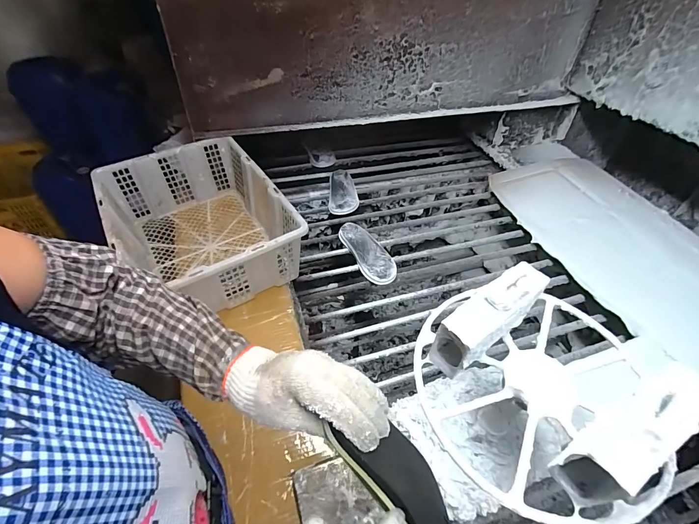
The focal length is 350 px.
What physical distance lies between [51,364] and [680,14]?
143.8cm

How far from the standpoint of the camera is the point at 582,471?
1.137 ft

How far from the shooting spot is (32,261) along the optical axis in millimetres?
313

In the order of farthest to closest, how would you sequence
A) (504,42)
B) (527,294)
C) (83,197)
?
(83,197), (504,42), (527,294)

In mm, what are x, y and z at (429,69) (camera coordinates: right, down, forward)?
(241, -583, 1045)

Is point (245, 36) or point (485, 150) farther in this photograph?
point (485, 150)

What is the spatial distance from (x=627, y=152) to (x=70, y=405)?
1909 mm

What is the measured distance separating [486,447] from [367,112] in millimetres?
939

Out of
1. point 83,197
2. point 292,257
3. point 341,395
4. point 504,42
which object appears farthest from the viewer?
point 83,197

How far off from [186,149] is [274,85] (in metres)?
0.29

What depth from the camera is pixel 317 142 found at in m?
1.30

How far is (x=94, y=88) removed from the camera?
164.7 centimetres

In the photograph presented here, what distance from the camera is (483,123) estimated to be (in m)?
1.36

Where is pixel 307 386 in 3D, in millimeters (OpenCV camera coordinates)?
(-39, 115, 322)

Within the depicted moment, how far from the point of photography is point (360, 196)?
117.9 centimetres

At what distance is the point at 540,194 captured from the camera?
113.3cm

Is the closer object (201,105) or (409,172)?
(201,105)

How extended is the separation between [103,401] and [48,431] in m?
0.06

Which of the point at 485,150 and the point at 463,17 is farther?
the point at 485,150

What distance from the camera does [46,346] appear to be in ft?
0.84

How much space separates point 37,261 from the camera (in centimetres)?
31.5

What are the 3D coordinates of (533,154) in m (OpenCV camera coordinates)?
(0.685, -0.399, 1.285)

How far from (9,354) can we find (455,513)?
0.54 meters
